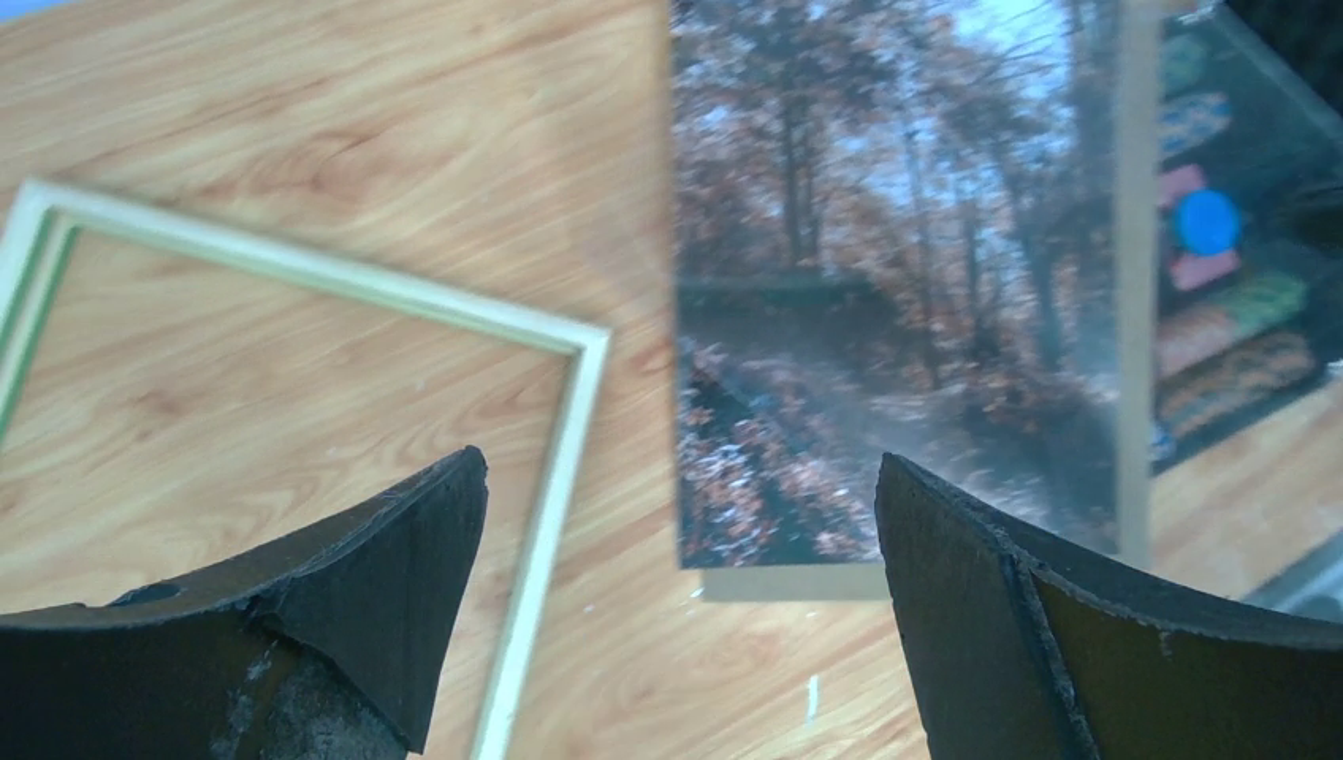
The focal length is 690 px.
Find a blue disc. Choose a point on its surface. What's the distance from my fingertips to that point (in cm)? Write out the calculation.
Where the fingertips would meet: pixel (677, 467), depth ≈ 14.9 cm
Blue disc: pixel (1206, 212), depth ≈ 50.5 cm
Forward = object depth - fingertip depth = 50.5 - 14.9 = 35.6 cm
Right of the fingertips ≈ 39.1 cm
Down from the fingertips ≈ -14.7 cm
Straight-line distance = √(forward² + right² + down²) = √(35.6² + 39.1² + (-14.7)²) = 54.9 cm
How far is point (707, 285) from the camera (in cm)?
44.5
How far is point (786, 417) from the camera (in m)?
0.45
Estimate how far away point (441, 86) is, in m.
0.44
